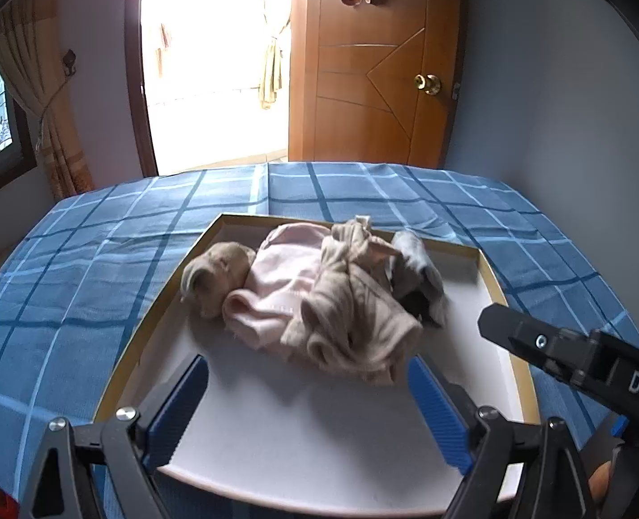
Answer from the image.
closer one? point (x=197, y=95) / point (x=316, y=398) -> Point (x=316, y=398) is nearer.
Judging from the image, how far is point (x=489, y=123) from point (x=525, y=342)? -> Best guess: 83 cm.
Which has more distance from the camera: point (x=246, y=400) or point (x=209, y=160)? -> Point (x=209, y=160).
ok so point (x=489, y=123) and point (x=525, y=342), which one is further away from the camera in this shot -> The farther one is point (x=489, y=123).
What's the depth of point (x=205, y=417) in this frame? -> About 16 cm from the camera.
